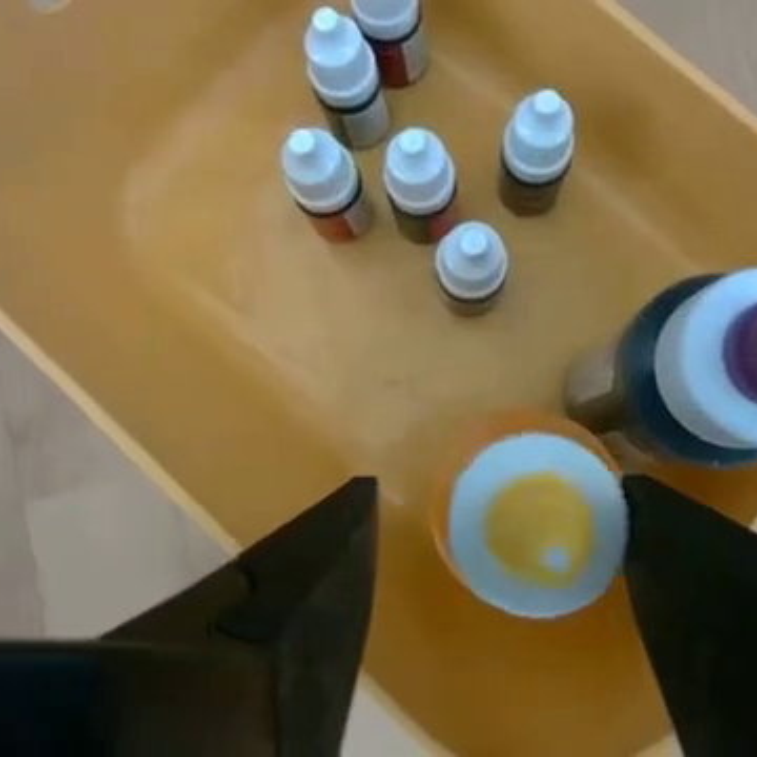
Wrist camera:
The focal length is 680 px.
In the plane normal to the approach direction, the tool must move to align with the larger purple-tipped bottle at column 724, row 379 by 3.1 cm to the right and 2.2 cm up.
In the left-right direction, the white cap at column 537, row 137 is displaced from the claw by 1.2 cm to the right.
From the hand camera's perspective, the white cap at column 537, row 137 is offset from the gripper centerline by 5.6 cm up.
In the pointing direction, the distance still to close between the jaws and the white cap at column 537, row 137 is 7.8 cm.
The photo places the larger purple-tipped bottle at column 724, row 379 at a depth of 10.1 cm.
